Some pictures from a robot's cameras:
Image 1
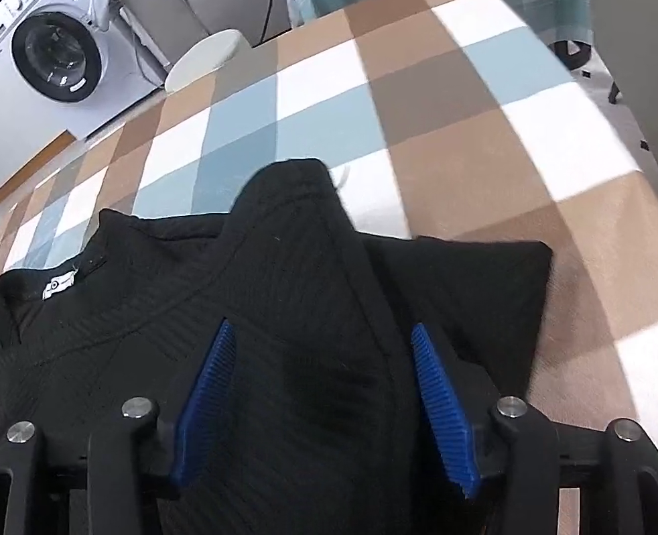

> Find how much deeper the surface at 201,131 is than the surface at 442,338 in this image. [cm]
20.3 centimeters
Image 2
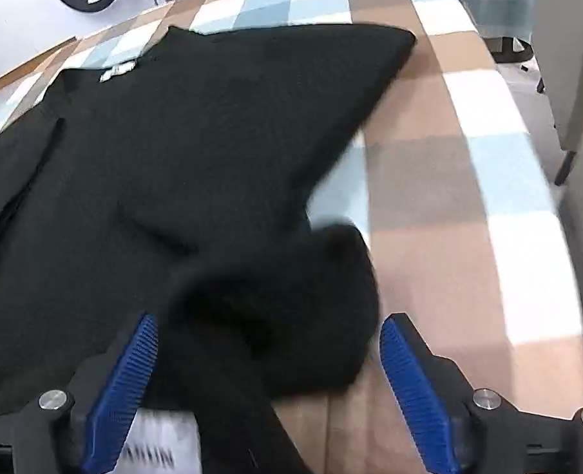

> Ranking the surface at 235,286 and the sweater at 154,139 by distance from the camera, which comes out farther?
The sweater at 154,139
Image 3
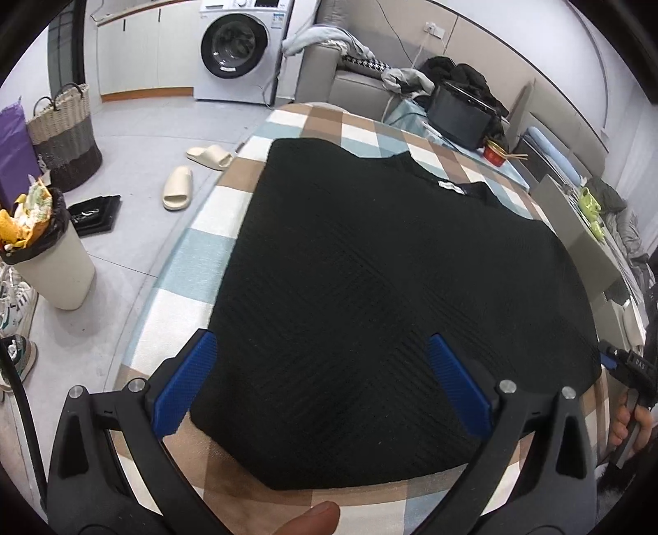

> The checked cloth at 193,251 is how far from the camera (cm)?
23.5 centimeters
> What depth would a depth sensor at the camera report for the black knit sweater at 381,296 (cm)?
21.6 centimeters
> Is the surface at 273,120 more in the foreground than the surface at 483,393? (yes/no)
No
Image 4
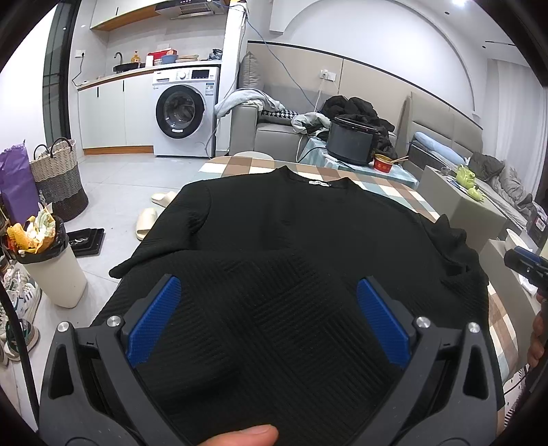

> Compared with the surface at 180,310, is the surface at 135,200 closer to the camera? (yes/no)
No
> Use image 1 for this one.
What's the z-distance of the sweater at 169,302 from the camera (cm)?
20.4 centimeters
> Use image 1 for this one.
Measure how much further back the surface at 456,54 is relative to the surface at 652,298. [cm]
10.9 centimeters
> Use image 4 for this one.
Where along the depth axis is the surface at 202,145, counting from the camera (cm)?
207.6 centimeters
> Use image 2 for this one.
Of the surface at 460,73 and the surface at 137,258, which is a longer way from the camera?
The surface at 460,73
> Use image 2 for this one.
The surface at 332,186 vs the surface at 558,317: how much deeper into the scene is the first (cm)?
8.3 centimeters
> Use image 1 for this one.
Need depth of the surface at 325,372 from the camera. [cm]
14.3 centimeters
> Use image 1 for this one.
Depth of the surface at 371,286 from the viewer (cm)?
14.9 centimeters
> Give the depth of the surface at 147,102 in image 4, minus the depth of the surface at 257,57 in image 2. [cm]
153.1 centimeters
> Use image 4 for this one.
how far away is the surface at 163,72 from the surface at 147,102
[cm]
40.0 centimeters
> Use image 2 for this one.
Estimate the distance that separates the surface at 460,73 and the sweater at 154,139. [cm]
24.0 centimeters
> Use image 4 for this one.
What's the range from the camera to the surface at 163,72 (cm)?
164.4 centimeters
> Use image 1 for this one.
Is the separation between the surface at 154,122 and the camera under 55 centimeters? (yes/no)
Yes
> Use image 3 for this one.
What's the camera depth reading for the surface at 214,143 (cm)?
133.5 centimeters
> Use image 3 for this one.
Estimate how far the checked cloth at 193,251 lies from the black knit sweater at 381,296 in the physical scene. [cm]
18.8 centimeters
